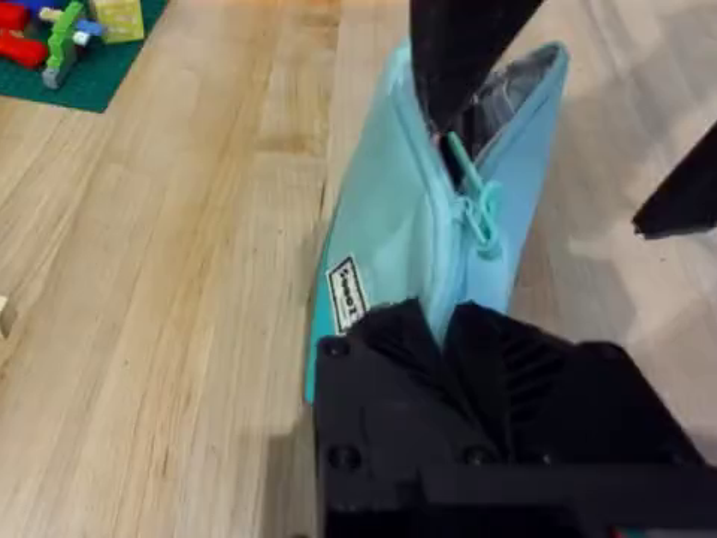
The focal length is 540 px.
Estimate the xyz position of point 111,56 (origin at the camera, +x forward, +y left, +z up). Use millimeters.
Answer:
(371, 174, 150)

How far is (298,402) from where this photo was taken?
0.254m

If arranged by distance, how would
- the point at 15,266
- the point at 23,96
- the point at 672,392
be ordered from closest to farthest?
1. the point at 15,266
2. the point at 672,392
3. the point at 23,96

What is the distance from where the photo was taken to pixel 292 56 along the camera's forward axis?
1.331 feet

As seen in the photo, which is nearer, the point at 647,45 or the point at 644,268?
the point at 644,268

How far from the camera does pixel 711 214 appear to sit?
0.661ft

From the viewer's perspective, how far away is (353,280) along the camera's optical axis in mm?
219

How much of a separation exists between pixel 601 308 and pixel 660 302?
3.8cm

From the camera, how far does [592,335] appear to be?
0.999 ft

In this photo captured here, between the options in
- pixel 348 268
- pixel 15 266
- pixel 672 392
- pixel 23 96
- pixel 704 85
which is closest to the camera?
pixel 348 268

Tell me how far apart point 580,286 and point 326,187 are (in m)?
0.158

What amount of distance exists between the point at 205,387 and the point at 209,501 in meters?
0.051

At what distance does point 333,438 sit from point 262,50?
34.9 centimetres

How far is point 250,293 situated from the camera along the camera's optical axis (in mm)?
283

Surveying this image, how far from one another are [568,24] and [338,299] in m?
0.398

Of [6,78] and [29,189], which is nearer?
[29,189]

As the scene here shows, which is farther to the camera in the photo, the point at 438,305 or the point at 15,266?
the point at 15,266

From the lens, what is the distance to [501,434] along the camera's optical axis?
143mm

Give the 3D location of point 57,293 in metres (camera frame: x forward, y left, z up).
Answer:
(0.263, 0.153, -0.012)

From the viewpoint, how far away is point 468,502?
9.5cm

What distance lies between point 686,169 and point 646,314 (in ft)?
0.455

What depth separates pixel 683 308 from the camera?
1.070ft

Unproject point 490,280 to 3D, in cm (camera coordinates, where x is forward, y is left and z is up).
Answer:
(20.9, -4.9, -0.4)
